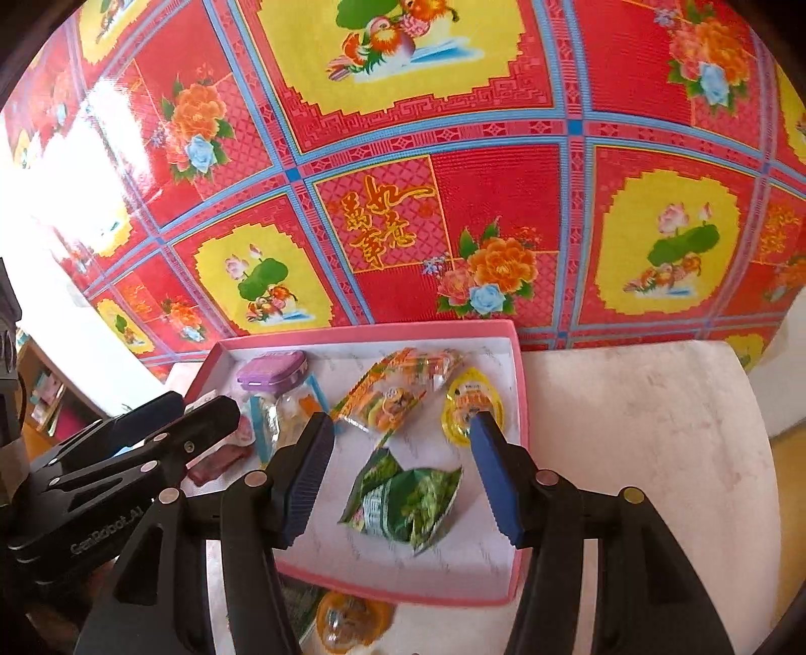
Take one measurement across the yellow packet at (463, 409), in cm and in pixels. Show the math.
Actual size: about 3.8 cm
Edge pixels: (441, 419), (498, 394)
Size in the image = sqrt((498 - 441)^2 + (419 - 394)^2) = 62 px
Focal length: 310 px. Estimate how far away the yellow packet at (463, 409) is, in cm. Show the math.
Distance from the camera = focal length * actual size / size in the image = 310 * 3.8 / 62 = 19.0 cm
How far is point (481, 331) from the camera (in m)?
0.211
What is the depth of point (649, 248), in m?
0.138
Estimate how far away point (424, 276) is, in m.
0.191
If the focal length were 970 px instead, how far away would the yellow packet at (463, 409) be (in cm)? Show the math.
Distance from the camera = focal length * actual size / size in the image = 970 * 3.8 / 62 = 59.5 cm
